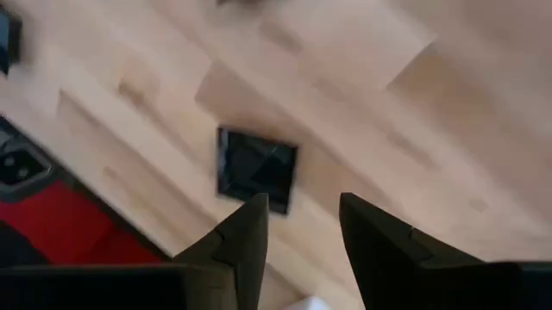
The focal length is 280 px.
- How far is the square plate at (257, 169) from the end effector fingertips? Tell me briefly.
- Something like 12.0 cm.
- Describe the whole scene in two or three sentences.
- The camera looks down at a light wood-look surface with a dark, squarish object lying near the middle. Two black gripper fingers reach in from the bottom edge. Something red and some dark equipment can be seen at the lower left, and other dark items are partly in view along the left and top edges.
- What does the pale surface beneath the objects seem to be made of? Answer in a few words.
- Wood or wood-look planks
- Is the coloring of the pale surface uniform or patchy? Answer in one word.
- Patchy
